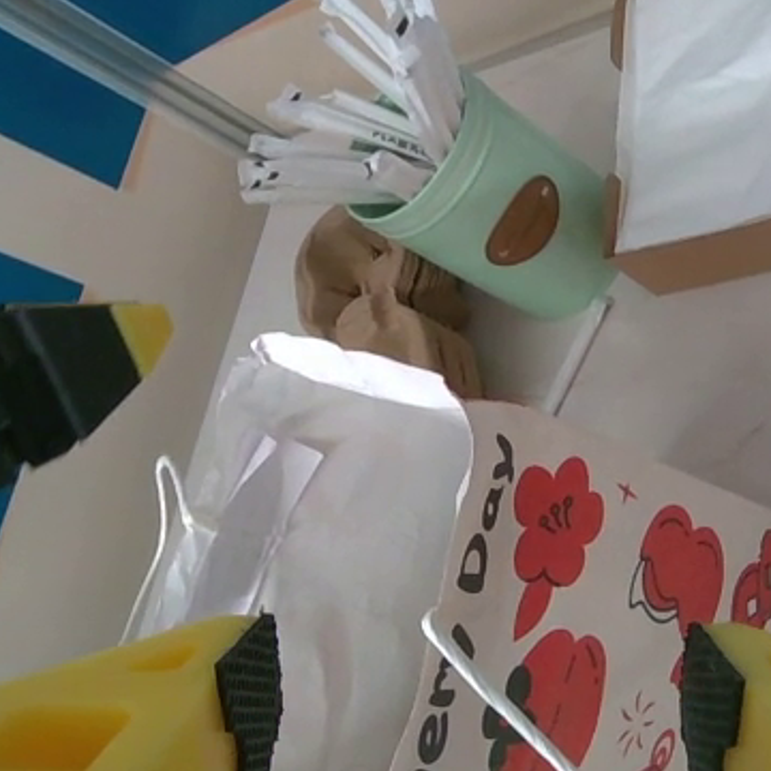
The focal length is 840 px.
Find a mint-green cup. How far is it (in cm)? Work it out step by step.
Position in the image: (508, 210)
Opposite edges: (457, 274), (560, 145)
Size in pixels = √((560 − 457)² + (274 − 145)²) = 165 px
Physical size ≈ 9.8 cm
Depth = focal length × physical size / size in pixels = 840 × 9.8 / 165 = 49.9 cm
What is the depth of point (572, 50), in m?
0.651
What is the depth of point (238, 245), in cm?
98.8
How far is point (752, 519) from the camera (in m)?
0.339
